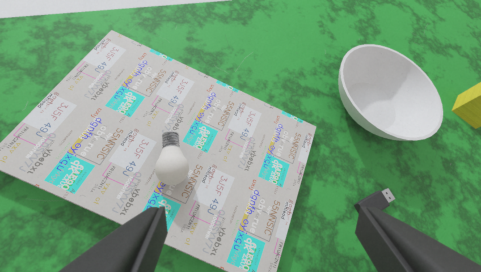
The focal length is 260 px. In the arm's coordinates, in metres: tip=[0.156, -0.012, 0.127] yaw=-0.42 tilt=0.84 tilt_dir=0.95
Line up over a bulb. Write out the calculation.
Bulb: pixel (171, 160)
Where the gripper would land if lowered vertically: (216, 241)
Error right in the image: about -0.040 m
Error up in the image: about 0.055 m
Image right, in the arm's axes = (cos(yaw), sin(yaw)) = (cos(-0.42), sin(-0.42)) = (0.913, -0.408)
Image up, in the arm's axes = (-sin(yaw), cos(yaw)) = (0.408, 0.913)
Move = error right * image right + error up * image up = -0.040 * (0.913, -0.408) + 0.055 * (0.408, 0.913) = (-0.014, 0.067) m
New position = tip + move = (0.156, -0.012) + (-0.014, 0.067) = (0.142, 0.055) m
Distance to move = sqrt((-0.014)^2 + 0.067^2) = 0.068 m
Lined up before moving (within 0.02 m)? 0.068 >= 0.02, so no
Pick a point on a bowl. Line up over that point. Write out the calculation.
Bowl: pixel (389, 94)
Where the gripper would land if lowered vertically: (216, 241)
Error right in the image: about 0.213 m
Error up in the image: about 0.175 m
Image right, in the arm's axes = (cos(yaw), sin(yaw)) = (cos(-0.42), sin(-0.42)) = (0.913, -0.408)
Image up, in the arm's axes = (-sin(yaw), cos(yaw)) = (0.408, 0.913)
Move = error right * image right + error up * image up = 0.213 * (0.913, -0.408) + 0.175 * (0.408, 0.913) = (0.266, 0.073) m
New position = tip + move = (0.156, -0.012) + (0.266, 0.073) = (0.422, 0.061) m
Distance to move = sqrt(0.266^2 + 0.073^2) = 0.276 m
Lined up before moving (within 0.02 m)? 0.276 >= 0.02, so no
